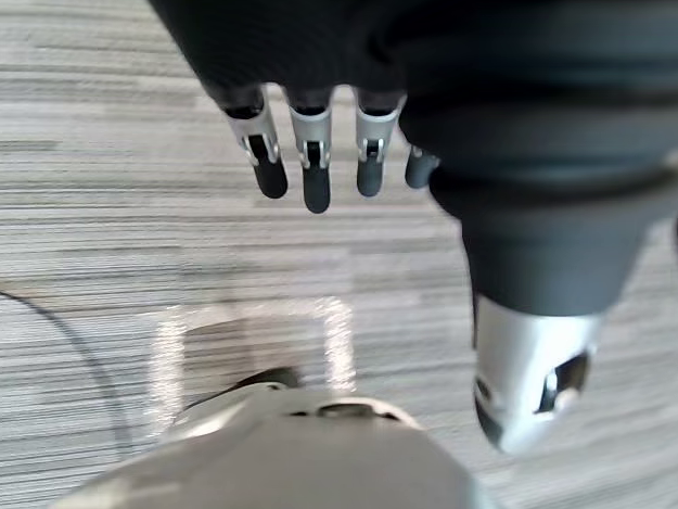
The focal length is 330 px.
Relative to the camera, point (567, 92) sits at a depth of four centimetres.
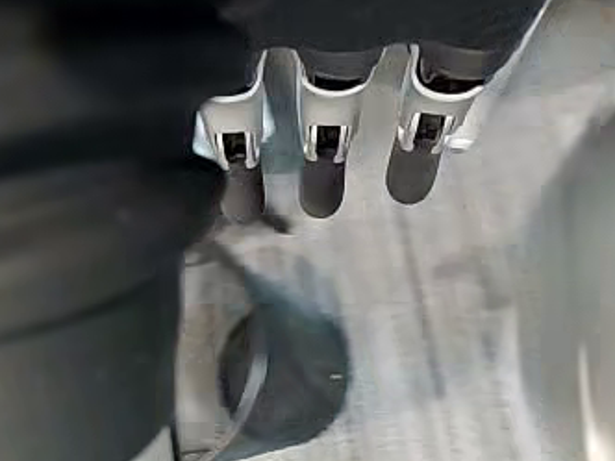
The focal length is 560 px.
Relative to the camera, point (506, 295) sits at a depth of sixty centimetres.
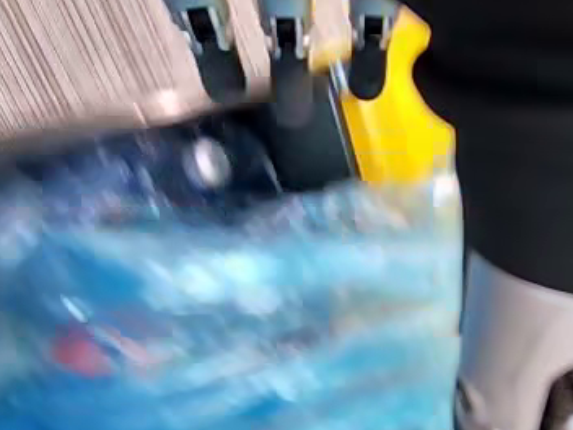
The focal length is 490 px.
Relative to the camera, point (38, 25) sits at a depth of fifty-six centimetres.
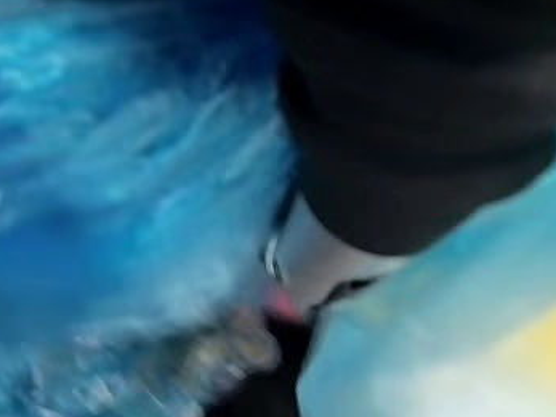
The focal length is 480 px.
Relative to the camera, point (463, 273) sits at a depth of fourteen centimetres.
